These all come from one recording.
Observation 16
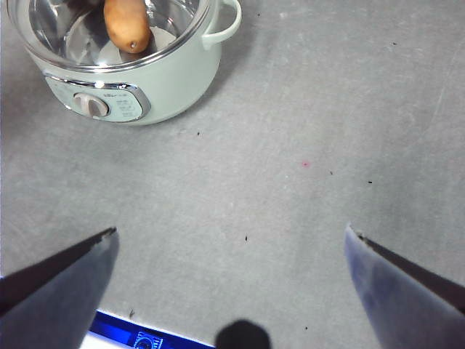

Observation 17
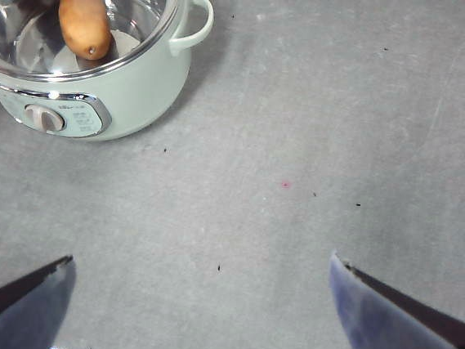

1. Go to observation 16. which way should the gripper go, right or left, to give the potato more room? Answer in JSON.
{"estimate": "right"}
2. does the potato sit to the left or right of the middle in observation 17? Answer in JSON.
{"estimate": "left"}
